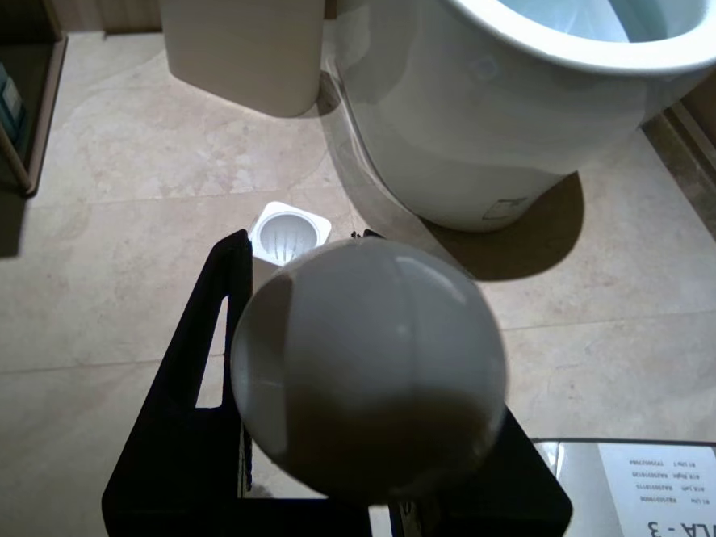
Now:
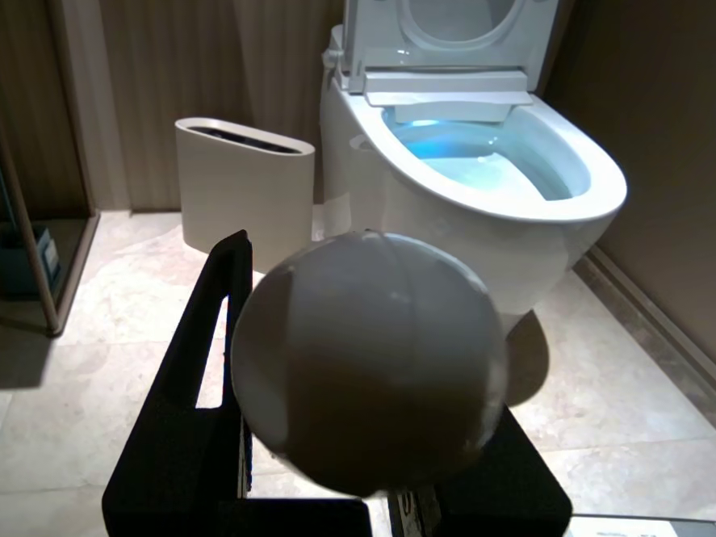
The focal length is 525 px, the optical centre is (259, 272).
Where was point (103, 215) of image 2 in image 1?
[71, 38]
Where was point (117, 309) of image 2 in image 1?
[96, 161]
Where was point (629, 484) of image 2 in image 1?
[648, 360]
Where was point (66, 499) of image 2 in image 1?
[59, 380]
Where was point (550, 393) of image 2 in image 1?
[579, 259]
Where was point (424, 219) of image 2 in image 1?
[468, 62]
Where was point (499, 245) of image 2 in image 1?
[563, 101]
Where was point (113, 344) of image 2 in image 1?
[95, 204]
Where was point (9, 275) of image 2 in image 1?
out of view
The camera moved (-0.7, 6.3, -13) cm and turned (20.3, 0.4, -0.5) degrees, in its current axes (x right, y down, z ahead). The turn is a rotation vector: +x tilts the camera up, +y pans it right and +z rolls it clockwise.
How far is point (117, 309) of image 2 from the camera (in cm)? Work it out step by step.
Match in image 1: (96, 161)
Lens distortion: small
Without the rotation = (96, 161) rotated by (-20.3, -0.4, 0.5) degrees = (94, 348)
Disparity in y = 348 − 309 = 39 px
Pixels from centre = 348 − 272 = 76 px
Depth = (focal length × move down − pixels from centre × move ahead) ÷ disparity = (525 × 6.3 − 76 × (-13)) ÷ 39 = (3307.5 − (-988)) ÷ 39 = 4295.5 ÷ 39 = 110.1 cm
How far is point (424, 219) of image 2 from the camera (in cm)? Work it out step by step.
Match in image 1: (468, 62)
Lens distortion: small
Without the rotation = (468, 62) rotated by (-20.3, -0.4, 0.5) degrees = (450, 260)
Disparity in y = 260 − 219 = 41 px
Pixels from centre = 260 − 272 = -12 px
Depth = (focal length × move down − pixels from centre × move ahead) ÷ disparity = (525 × 6.3 − (-12) × (-13)) ÷ 41 = (3307.5 − 156) ÷ 41 = 3151.5 ÷ 41 = 76.9 cm
